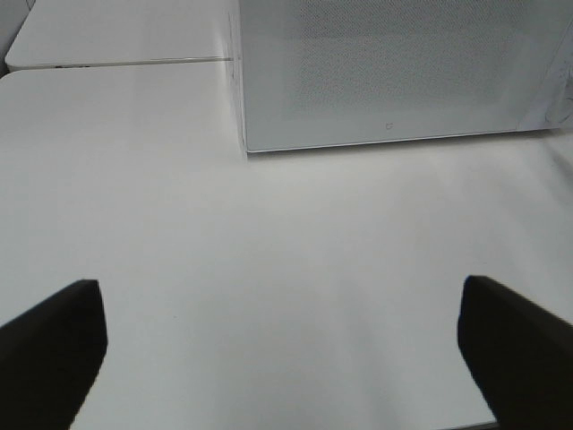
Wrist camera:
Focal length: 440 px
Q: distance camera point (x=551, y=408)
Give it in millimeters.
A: ~85 mm
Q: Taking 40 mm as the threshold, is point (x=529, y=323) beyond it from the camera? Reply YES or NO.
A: YES
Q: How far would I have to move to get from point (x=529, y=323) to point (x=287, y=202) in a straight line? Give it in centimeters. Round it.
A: ~38 cm
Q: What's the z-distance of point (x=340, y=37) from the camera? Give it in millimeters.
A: ~405 mm
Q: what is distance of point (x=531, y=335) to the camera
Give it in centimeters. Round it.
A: ~9 cm
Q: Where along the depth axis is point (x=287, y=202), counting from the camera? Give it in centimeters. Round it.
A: ~47 cm
